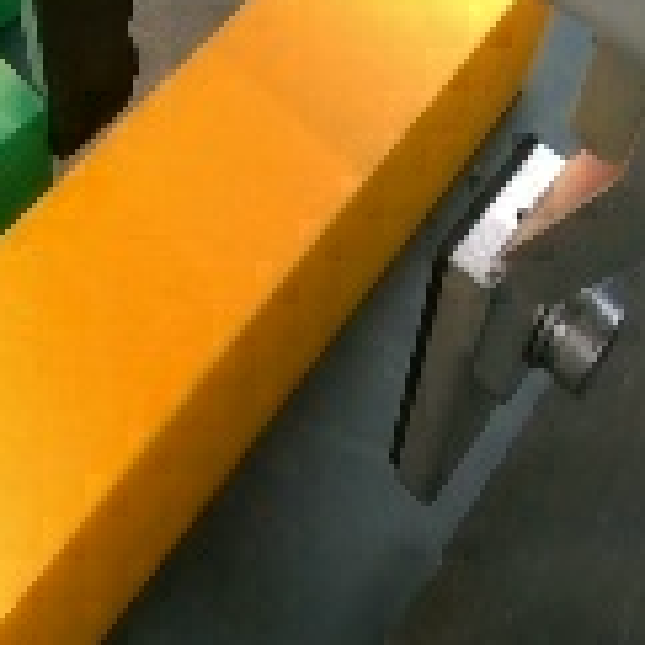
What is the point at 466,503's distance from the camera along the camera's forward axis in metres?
0.163

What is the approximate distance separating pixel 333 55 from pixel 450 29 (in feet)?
0.079

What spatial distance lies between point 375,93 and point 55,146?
60 millimetres

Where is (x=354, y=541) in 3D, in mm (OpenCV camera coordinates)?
(6, 31, 155)

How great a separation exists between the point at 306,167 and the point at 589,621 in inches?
2.74

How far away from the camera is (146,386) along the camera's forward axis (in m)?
0.121

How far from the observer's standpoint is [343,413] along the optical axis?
0.168 m

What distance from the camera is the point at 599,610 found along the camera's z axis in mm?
120

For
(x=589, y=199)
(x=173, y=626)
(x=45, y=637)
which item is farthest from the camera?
(x=173, y=626)

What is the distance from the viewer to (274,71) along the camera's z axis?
0.155 meters

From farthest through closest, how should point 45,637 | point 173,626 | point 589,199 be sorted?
point 173,626 → point 45,637 → point 589,199

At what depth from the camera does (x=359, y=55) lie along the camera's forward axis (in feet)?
0.526

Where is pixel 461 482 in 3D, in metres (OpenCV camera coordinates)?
(0.026, 0.023, 0.165)

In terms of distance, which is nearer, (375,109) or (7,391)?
(7,391)

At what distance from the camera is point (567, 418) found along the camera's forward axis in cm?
15.7

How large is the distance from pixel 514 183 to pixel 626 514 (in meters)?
0.047

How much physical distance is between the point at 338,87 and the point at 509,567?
2.74 inches

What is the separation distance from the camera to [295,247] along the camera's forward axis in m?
0.137

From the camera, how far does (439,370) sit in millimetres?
117

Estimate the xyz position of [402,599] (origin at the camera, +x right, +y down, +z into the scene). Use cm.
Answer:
(1.4, 3.8, 15.2)

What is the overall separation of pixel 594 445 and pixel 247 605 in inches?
2.46

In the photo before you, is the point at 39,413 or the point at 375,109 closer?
the point at 39,413

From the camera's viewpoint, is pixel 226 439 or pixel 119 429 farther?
pixel 226 439
